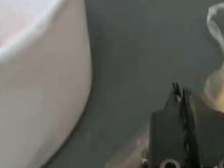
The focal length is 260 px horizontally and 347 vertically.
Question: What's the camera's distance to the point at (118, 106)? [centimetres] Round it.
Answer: It's 24 cm away.

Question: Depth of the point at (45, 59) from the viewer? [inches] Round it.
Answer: Looks like 7 in.

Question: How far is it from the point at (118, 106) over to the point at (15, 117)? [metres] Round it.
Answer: I get 0.09 m.

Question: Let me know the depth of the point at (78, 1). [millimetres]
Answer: Its depth is about 216 mm.

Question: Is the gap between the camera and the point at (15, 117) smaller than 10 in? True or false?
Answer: True.

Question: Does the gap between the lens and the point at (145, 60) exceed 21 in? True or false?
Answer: False.

